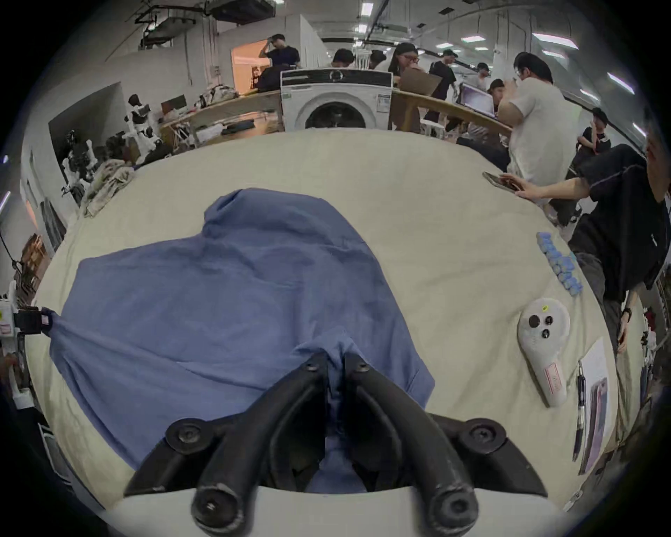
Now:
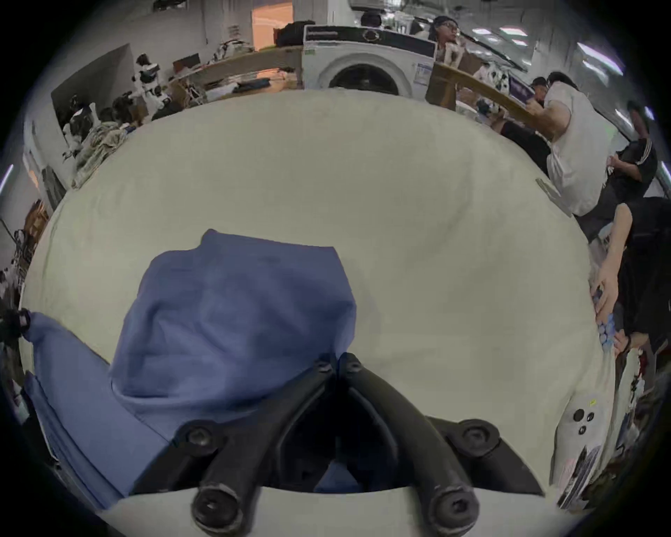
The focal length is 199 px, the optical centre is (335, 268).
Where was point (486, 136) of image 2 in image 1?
[434, 147]
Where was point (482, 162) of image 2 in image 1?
[420, 168]
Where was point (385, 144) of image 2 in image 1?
[341, 169]
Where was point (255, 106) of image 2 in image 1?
[248, 149]
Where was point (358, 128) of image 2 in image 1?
[323, 161]
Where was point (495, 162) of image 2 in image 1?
[434, 166]
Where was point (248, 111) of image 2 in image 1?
[243, 154]
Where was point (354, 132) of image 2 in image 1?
[320, 164]
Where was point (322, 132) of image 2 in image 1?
[298, 167]
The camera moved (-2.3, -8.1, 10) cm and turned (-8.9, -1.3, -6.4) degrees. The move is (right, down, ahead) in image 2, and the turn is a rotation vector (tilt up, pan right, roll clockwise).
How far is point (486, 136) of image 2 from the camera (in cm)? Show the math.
Match in image 1: (434, 147)
Lens distortion: too large to triangulate
Estimated depth ≈ 35.8 cm
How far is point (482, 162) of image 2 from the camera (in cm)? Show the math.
Match in image 1: (420, 168)
Lens distortion: too large to triangulate
Estimated depth ≈ 25.2 cm
